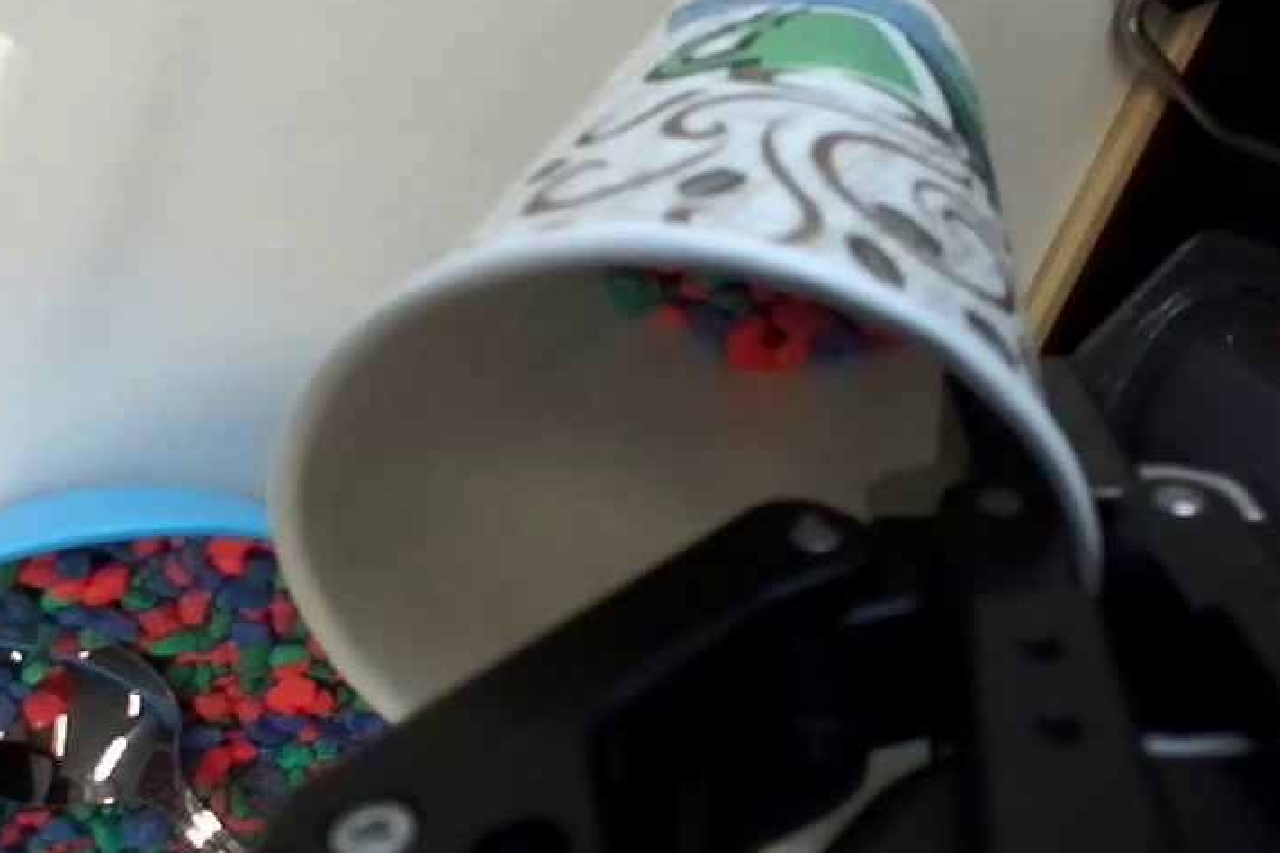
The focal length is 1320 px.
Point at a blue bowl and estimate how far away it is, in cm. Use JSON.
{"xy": [65, 520], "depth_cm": 24.1}
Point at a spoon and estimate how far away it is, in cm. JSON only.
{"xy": [89, 754], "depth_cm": 27.8}
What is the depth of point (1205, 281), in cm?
37.3
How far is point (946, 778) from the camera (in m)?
0.09
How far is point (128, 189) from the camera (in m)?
0.27
